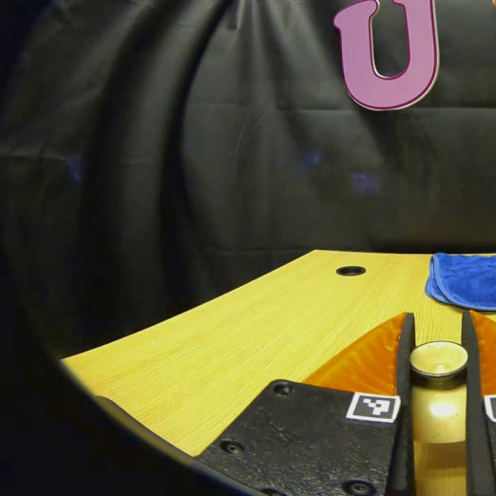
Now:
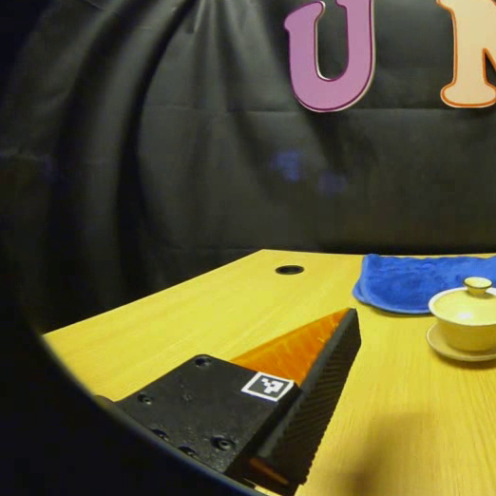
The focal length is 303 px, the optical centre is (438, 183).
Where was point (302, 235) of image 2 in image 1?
[357, 234]
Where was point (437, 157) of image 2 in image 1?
out of view
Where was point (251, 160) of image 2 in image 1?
[304, 158]
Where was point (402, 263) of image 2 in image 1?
[472, 261]
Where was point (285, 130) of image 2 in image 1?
[339, 129]
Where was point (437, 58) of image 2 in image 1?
out of view
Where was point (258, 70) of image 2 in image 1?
[308, 68]
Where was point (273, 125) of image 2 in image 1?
[326, 124]
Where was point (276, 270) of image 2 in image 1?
[337, 271]
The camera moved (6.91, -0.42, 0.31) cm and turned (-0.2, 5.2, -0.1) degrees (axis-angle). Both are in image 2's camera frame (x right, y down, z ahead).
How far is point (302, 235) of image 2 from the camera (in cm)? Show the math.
Match in image 1: (357, 234)
Lens distortion: too large to triangulate
Estimated depth ~ 62.0 cm
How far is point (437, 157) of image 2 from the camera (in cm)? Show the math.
Match in image 1: out of view, so can't triangulate
Estimated depth ~ 60.3 cm
